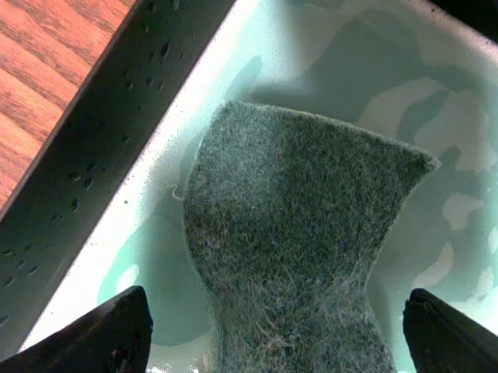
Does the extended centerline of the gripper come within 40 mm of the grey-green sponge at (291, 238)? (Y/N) Y
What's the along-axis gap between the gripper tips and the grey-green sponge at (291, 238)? 0.6 cm
